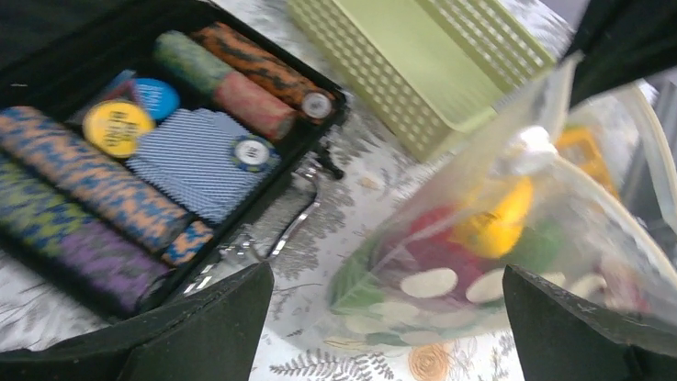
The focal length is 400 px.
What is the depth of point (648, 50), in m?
0.18
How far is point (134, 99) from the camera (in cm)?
36.0
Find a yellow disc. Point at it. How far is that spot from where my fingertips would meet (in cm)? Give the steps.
Where the fingertips would meet: pixel (385, 274), depth: about 14.9 cm
Yellow disc: pixel (118, 121), depth: about 34.4 cm
Ahead = object depth - fingertip depth = 34.4 - 14.9 = 19.5 cm
Right of the fingertips: about -23.9 cm
Down from the fingertips: about -10.9 cm
Straight-line distance = sqrt(ahead^2 + right^2 + down^2) = sqrt(19.5^2 + (-23.9)^2 + (-10.9)^2) = 32.7 cm
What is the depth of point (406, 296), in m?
0.25
